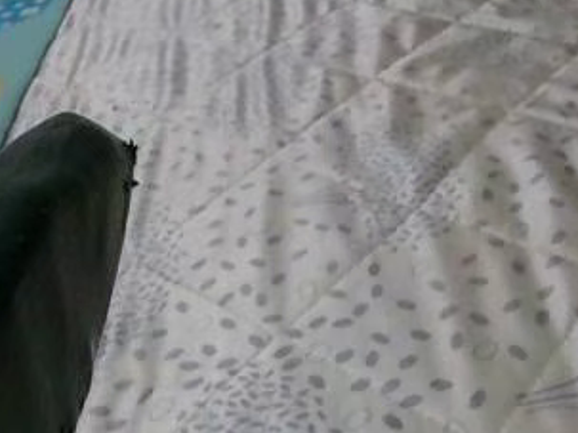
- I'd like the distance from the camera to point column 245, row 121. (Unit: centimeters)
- Looks like 46.3 cm.
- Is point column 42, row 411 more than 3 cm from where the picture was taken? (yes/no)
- yes
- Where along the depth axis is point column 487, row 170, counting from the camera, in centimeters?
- I'd estimate 38.7 cm.
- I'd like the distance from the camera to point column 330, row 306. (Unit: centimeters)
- It's about 33.2 cm away.
